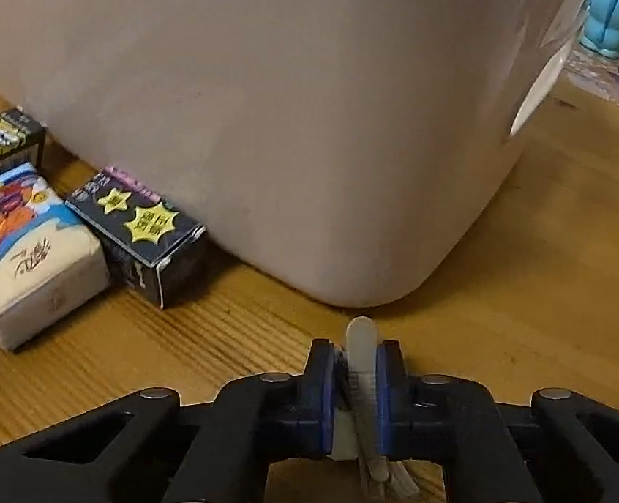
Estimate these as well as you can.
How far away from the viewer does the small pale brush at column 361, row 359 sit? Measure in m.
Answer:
~0.127 meters
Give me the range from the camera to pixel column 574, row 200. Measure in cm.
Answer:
~24.3 centimeters
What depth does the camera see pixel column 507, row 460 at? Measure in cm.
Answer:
~6.8 centimeters
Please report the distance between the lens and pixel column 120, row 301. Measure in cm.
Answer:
~18.4 centimeters
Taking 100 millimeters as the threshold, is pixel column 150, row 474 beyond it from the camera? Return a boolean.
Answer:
false
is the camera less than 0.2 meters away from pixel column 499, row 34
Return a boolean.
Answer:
true
